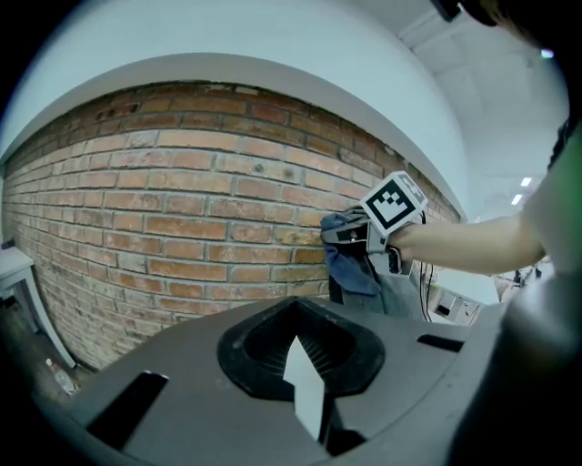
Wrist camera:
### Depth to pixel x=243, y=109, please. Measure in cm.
29.7 cm

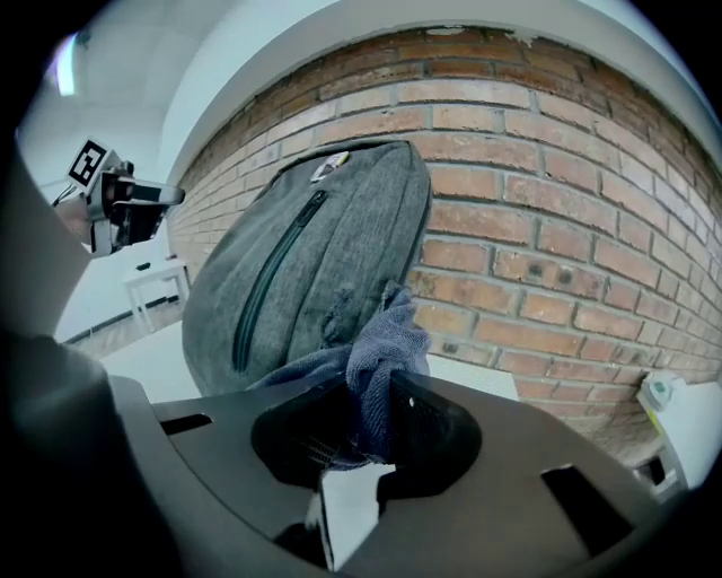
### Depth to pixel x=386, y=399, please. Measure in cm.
9.0 cm

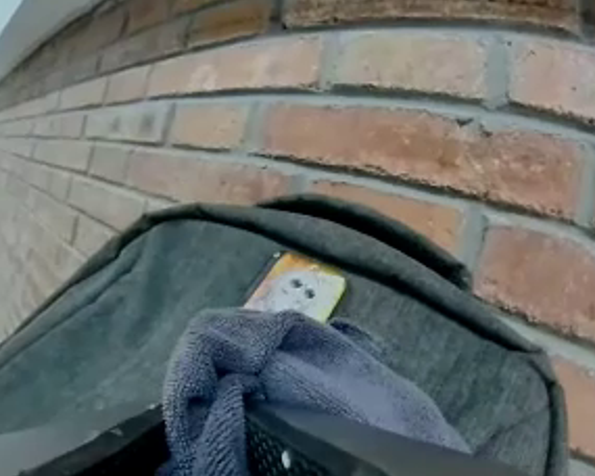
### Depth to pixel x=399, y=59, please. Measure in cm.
21.1 cm

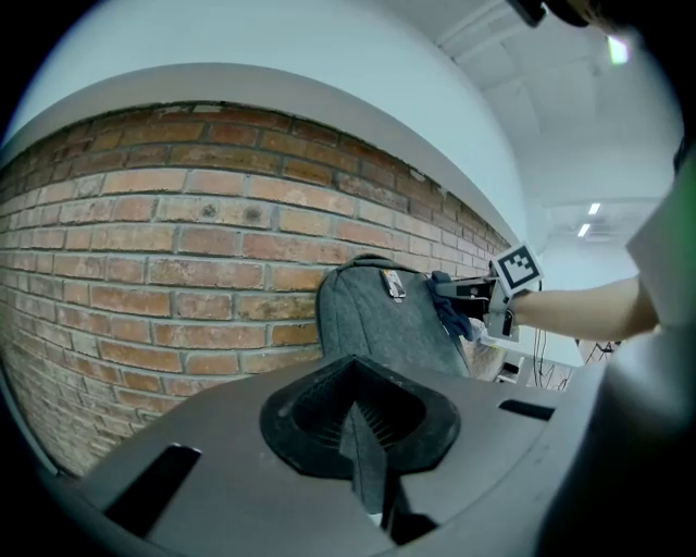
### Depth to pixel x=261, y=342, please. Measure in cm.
29.1 cm

